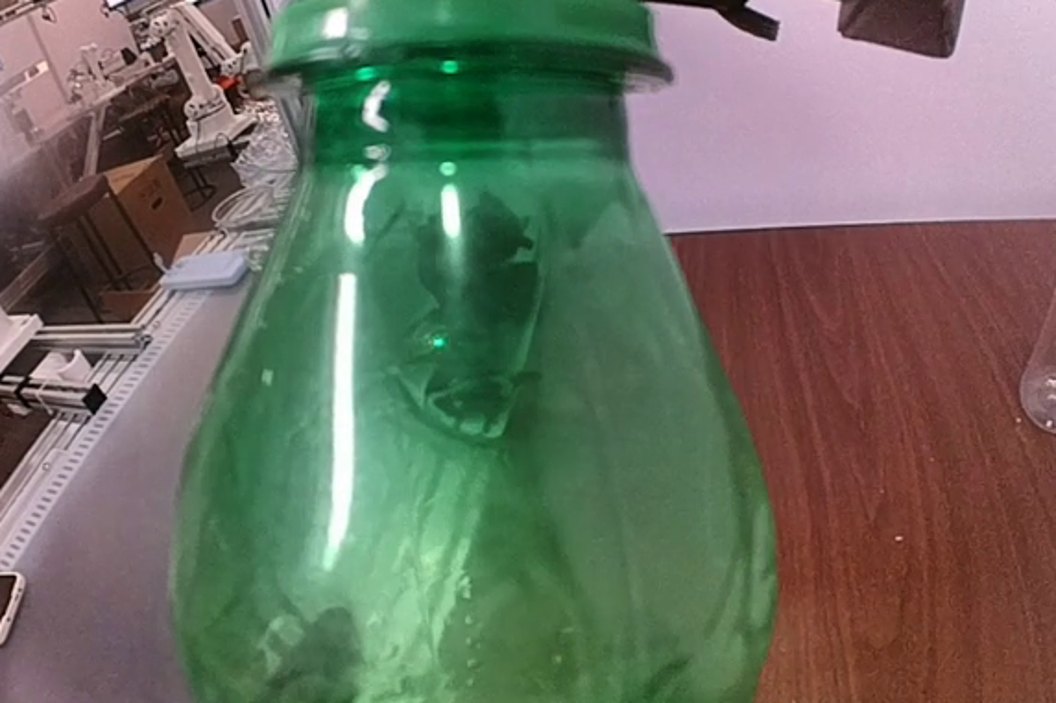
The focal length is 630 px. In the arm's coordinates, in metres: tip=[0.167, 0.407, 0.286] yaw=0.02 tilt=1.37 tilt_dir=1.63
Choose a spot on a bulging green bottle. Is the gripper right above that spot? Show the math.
Bulging green bottle: pixel (475, 523)
Spot straight below the gripper: (484, 641)
Error right in the picture ≈ 0.012 m
Error up in the picture ≈ -0.016 m, ignoring height (the point only appears above the landing spot because of the viewpoint)
Picture right, in the arm's axes = (cos(yaw), sin(yaw)) = (cos(0.02), sin(0.02)) = (1.000, 0.020)
Picture up, in the arm's axes = (-sin(yaw), cos(yaw)) = (-0.020, 1.000)
Move = error right × picture right + error up × picture up = 0.012 × (1.000, 0.020) + (-0.016) × (-0.020, 1.000) = (0.012, -0.016) m
Target = tip + move = (0.167, 0.407) + (0.012, -0.016) = (0.179, 0.391) m
Length of the move = √(0.012² + (-0.016)²) = 0.02000 m
Lined up (within 0.02 m)? 0.02000 ≥ 0.02, so no
